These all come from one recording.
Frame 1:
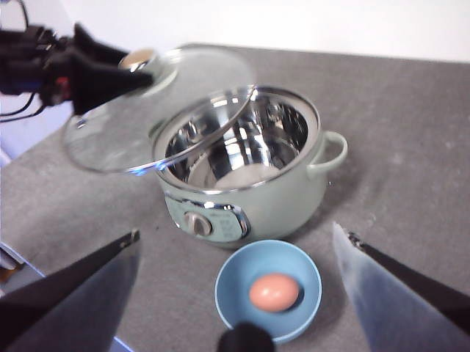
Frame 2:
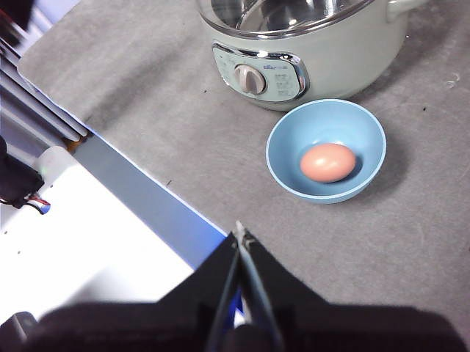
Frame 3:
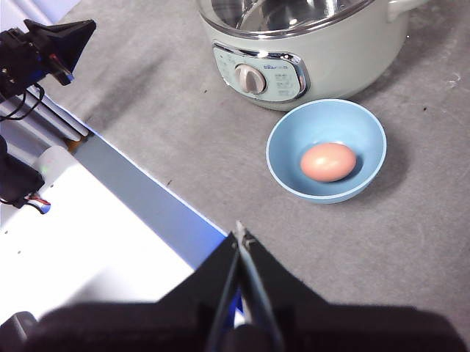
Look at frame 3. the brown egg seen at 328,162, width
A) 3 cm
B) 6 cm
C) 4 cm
B
